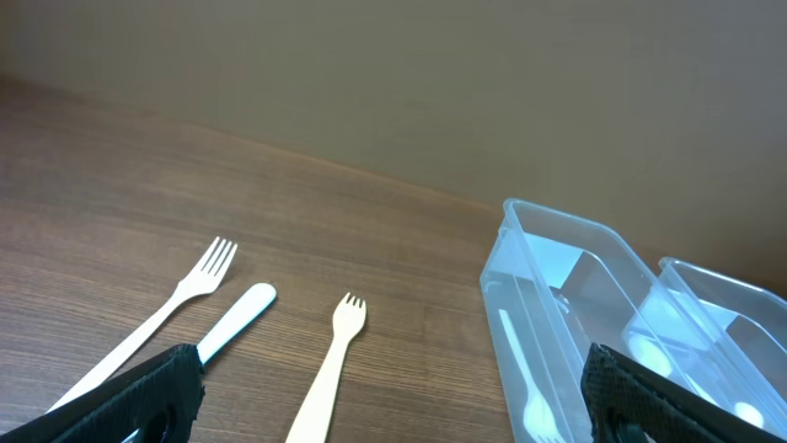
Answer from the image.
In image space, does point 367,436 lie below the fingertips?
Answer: yes
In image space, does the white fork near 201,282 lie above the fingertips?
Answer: yes
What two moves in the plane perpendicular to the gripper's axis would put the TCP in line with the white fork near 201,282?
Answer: 15.9 centimetres to the left and 11.7 centimetres down
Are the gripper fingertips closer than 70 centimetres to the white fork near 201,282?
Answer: yes
